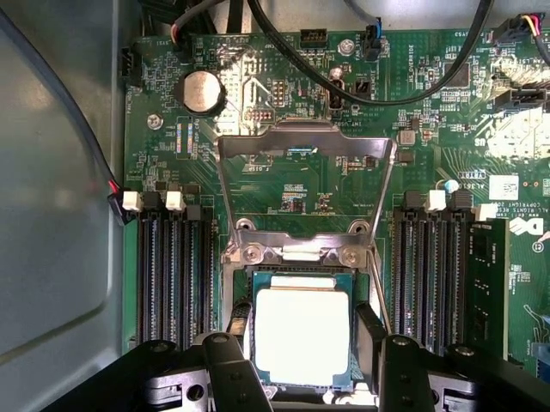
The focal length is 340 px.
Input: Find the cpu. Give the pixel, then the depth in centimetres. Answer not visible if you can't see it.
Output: (302,337), 15.0 centimetres
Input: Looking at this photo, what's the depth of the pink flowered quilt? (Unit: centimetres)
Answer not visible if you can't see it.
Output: not visible
